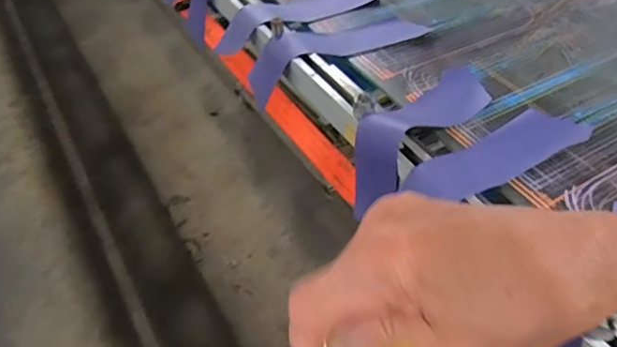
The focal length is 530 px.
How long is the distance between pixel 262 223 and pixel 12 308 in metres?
0.686

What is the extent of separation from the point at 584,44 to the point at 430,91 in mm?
353

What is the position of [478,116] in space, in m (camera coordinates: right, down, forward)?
(0.287, -0.095, 0.878)

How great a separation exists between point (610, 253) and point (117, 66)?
2.059 metres

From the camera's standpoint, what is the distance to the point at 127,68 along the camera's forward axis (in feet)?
6.579

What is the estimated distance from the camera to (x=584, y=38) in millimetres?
1038

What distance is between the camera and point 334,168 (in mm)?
1140

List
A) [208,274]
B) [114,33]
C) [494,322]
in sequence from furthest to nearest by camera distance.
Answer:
[114,33] → [208,274] → [494,322]

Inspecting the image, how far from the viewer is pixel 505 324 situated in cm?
18.3

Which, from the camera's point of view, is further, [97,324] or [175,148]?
[175,148]

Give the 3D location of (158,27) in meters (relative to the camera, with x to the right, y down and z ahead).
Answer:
(-0.645, -0.628, 2.290)

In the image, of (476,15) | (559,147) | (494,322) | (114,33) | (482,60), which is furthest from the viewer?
(114,33)

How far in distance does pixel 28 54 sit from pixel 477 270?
7.368 ft

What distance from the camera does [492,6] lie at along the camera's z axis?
44.88 inches

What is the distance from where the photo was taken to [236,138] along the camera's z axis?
183.9cm

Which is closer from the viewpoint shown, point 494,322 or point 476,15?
point 494,322

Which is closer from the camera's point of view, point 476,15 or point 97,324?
point 476,15

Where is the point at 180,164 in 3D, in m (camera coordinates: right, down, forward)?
(-0.416, -0.029, 1.729)

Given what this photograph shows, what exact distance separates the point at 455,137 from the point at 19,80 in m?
1.734

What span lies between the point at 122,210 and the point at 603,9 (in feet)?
4.548

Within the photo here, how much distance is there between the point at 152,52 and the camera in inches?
80.80

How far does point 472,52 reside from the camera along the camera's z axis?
1.018 metres

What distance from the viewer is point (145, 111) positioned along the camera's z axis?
73.37 inches
